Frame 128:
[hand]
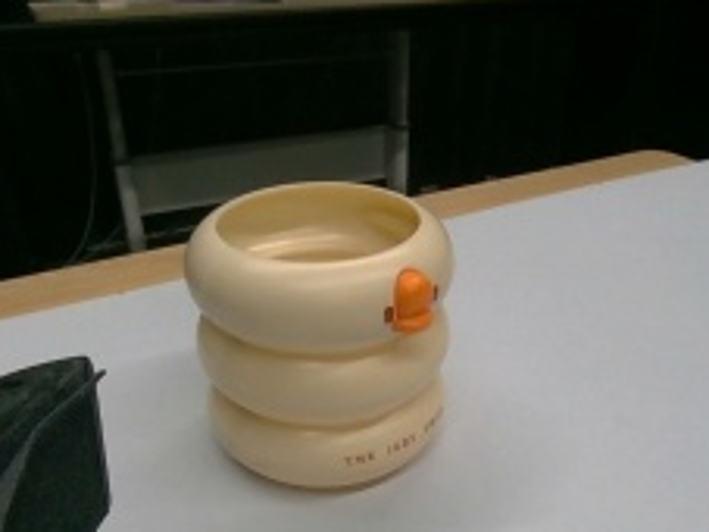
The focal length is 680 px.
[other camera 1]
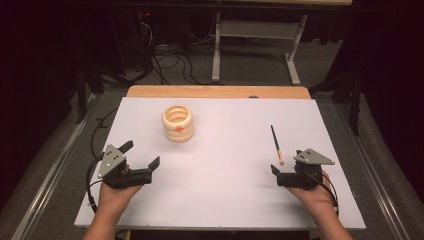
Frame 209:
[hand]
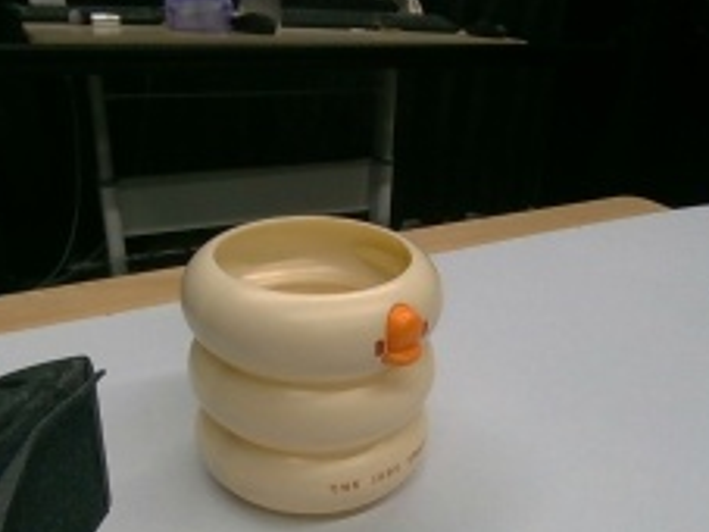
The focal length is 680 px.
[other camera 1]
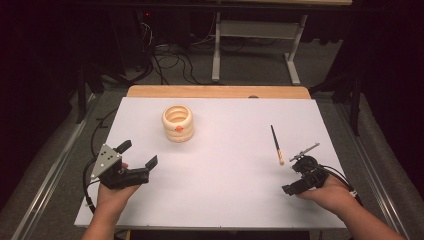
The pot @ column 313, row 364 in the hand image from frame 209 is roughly 0.10 meters across.
